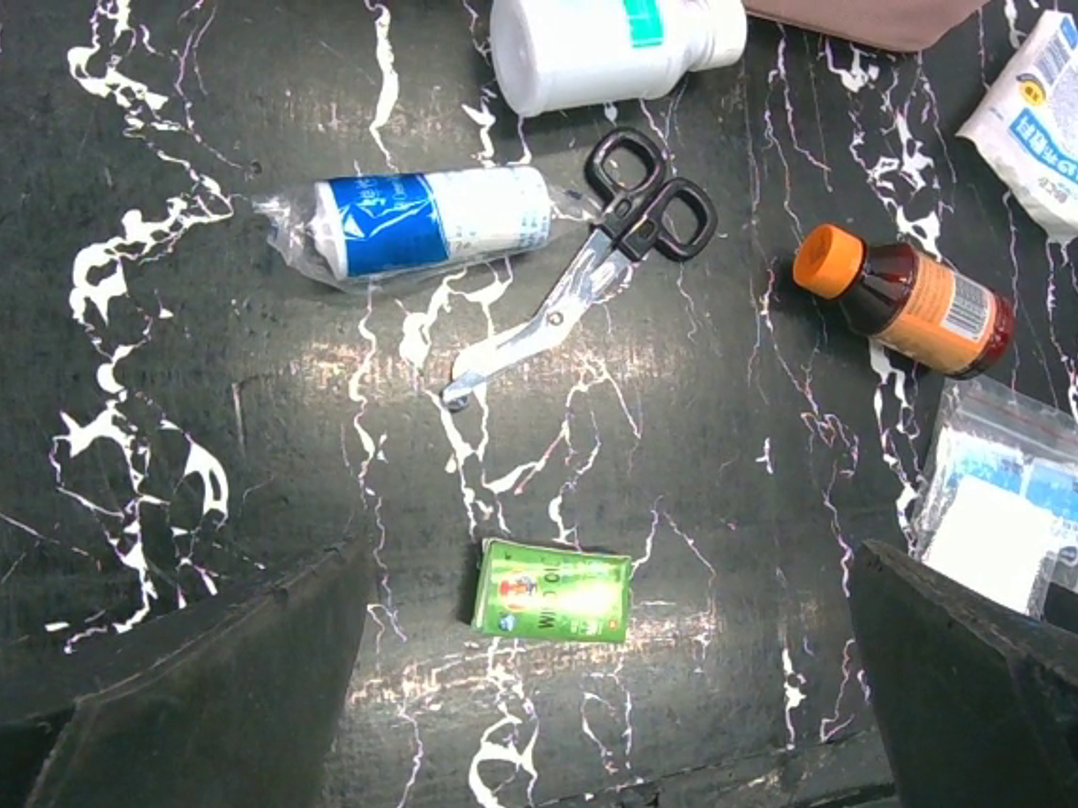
### For someone standing across from the camera and looking straight back at it, is the white bottle at (607, 42) to the left or right of the blue roll?
left

### If this image were projected onto a thin screen and watched from behind the screen, would the blue roll appear to the left or right of the amber bottle at (911, 304)?
right

### If the amber bottle at (911, 304) gets towed away from the middle of the image, which side goes first, right or left?
right

